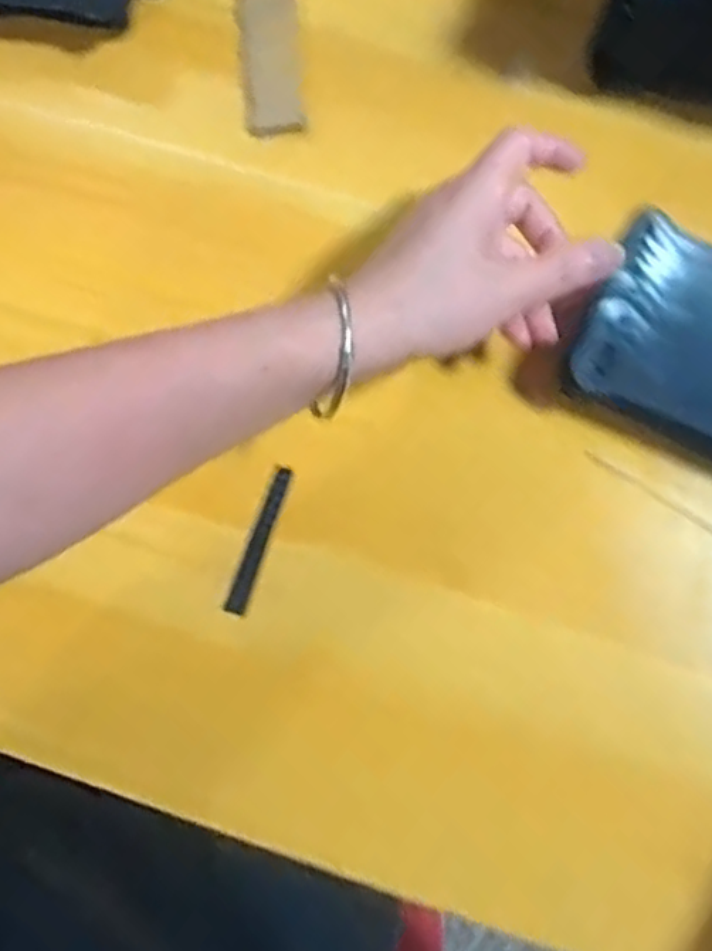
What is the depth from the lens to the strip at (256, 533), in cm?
40.0
